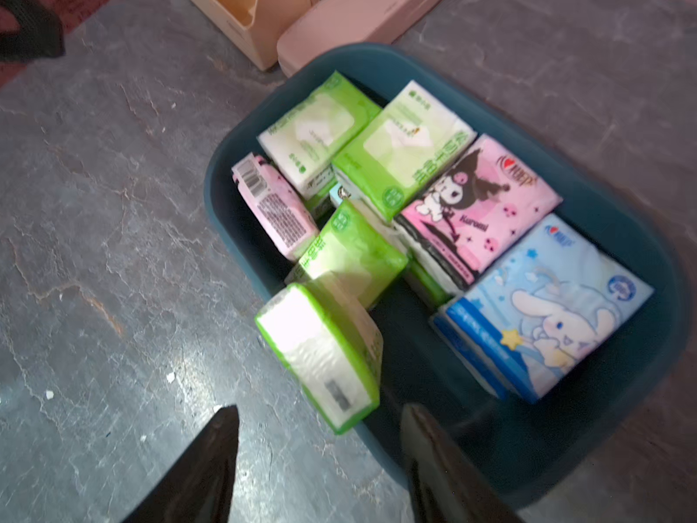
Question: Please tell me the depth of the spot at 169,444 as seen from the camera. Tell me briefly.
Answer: About 207 millimeters from the camera.

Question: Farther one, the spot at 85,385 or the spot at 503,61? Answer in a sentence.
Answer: The more distant is the spot at 503,61.

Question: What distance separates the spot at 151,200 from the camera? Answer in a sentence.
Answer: The camera is 267 millimeters from the spot at 151,200.

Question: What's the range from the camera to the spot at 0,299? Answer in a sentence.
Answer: That's 255 millimeters.

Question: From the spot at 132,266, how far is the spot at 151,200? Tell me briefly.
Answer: Looks like 63 millimeters.

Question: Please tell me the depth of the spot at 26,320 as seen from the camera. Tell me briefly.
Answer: 246 millimeters.

